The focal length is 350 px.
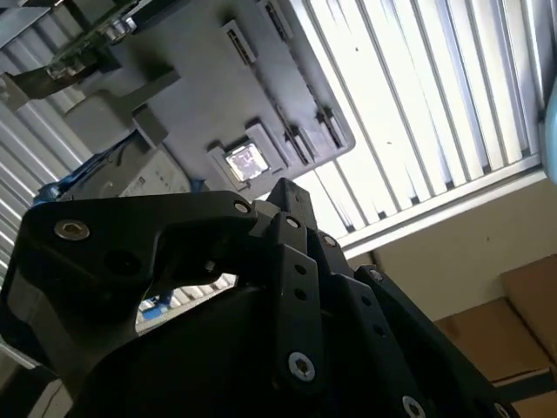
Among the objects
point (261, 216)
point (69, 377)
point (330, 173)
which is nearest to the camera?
point (69, 377)

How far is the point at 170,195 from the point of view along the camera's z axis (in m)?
0.098

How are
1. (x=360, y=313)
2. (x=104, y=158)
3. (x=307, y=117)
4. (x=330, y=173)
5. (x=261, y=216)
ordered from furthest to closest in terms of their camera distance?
(x=330, y=173)
(x=307, y=117)
(x=104, y=158)
(x=261, y=216)
(x=360, y=313)

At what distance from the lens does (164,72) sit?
31.3 cm

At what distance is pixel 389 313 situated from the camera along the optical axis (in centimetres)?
10.2

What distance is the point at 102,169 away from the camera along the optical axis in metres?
0.256

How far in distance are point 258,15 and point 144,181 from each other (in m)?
0.170

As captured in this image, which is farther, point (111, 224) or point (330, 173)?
point (330, 173)

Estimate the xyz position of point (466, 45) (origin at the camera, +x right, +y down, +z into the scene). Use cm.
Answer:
(16.8, -14.6, 30.5)

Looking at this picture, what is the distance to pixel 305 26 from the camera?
299 mm

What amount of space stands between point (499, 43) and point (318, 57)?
0.528 feet

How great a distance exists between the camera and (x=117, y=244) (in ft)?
0.243

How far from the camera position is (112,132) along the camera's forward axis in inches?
7.98

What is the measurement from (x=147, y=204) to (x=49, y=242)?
0.028m

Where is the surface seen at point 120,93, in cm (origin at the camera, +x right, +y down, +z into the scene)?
(-15.0, -10.9, 32.6)

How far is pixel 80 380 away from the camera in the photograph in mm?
61

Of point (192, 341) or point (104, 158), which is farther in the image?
point (104, 158)

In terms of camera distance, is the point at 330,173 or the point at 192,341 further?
the point at 330,173

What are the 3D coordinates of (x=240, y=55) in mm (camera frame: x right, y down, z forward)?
(-32, -130, 291)

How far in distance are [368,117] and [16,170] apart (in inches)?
15.07

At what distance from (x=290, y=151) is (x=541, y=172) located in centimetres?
27.1

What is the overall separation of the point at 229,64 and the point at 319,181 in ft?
0.495

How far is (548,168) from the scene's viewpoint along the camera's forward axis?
0.337m
